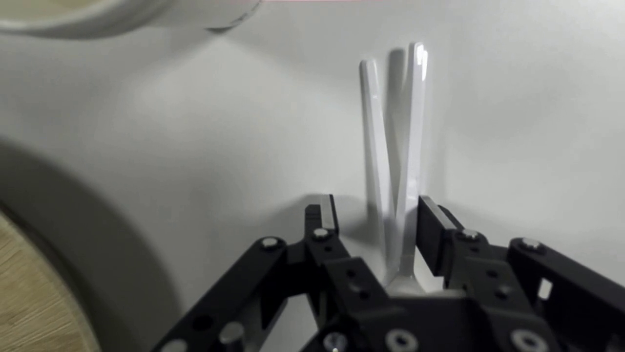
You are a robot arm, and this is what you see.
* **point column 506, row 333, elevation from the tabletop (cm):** 9.8
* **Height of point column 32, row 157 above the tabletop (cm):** 0.0
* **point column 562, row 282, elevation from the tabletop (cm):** 6.6
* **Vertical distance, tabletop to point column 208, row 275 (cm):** 0.0
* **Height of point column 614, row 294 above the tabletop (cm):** 7.3
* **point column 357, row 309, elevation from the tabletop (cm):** 9.2
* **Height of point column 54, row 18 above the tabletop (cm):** 10.1
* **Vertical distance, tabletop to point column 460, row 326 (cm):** 9.1
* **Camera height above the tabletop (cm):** 15.9
